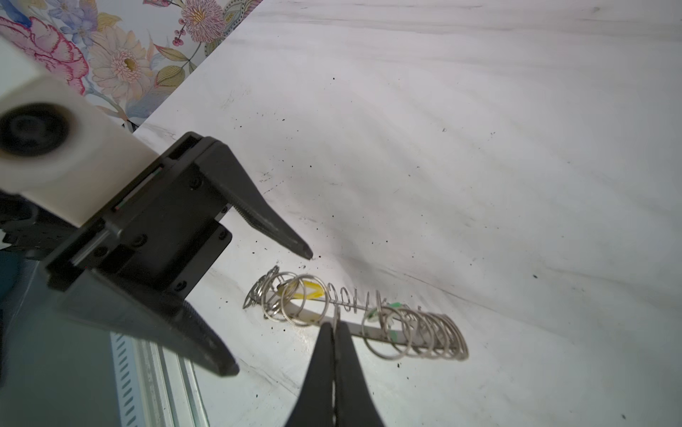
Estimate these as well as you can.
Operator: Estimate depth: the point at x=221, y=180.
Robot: Roughly 13.5 cm.
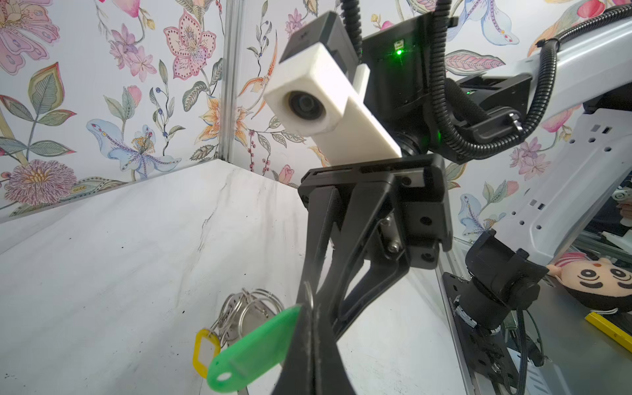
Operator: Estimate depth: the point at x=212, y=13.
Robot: Roughly 61.9 cm.
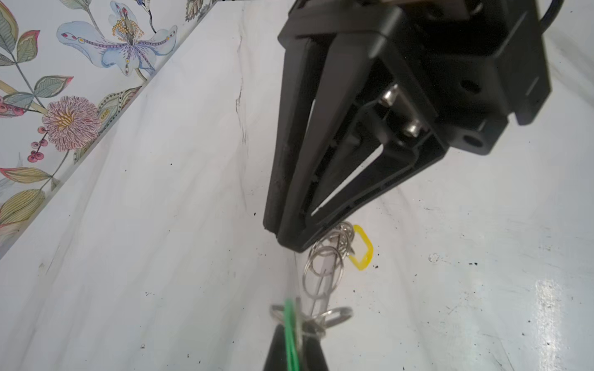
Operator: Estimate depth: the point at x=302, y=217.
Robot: Roughly 11.8 cm.
